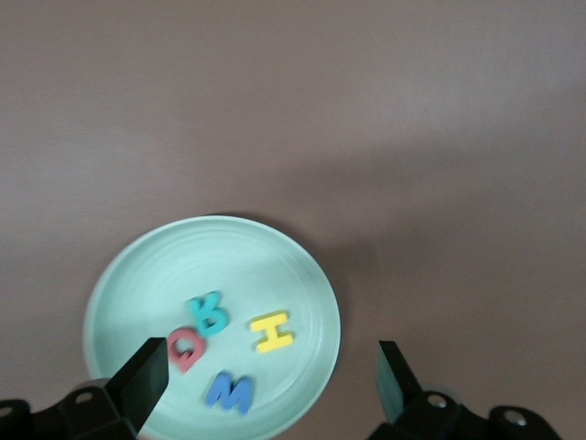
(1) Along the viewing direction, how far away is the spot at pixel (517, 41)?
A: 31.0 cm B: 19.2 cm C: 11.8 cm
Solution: A
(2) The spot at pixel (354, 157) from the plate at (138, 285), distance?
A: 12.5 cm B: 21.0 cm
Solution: B
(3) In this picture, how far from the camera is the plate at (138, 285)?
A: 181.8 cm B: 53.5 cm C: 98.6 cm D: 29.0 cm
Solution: D
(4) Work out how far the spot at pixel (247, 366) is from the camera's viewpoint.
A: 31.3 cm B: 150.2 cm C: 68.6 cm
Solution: A
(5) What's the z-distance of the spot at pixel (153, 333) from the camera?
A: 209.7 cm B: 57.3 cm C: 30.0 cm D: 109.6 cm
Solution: C
